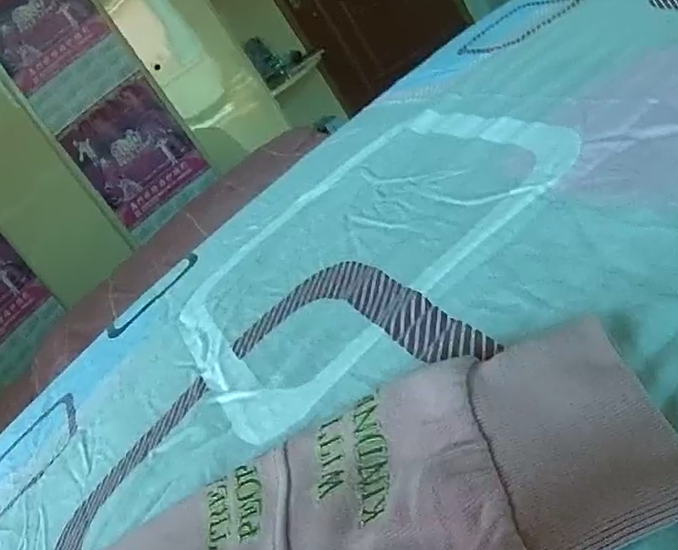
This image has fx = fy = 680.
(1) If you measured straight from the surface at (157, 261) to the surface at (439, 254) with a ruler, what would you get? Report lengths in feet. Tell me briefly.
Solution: About 4.6 feet apart.
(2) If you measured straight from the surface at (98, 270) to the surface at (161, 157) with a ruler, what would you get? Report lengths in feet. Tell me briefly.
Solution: About 1.5 feet apart.
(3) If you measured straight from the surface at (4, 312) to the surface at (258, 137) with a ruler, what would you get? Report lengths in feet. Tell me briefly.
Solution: About 3.6 feet apart.
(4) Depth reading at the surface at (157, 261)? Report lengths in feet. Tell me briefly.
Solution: Its depth is about 5.3 feet.
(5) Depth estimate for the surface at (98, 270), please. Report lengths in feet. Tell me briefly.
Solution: It's roughly 7.6 feet from the lens.
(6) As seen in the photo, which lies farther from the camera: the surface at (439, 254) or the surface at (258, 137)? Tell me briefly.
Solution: Looks like the surface at (258, 137).
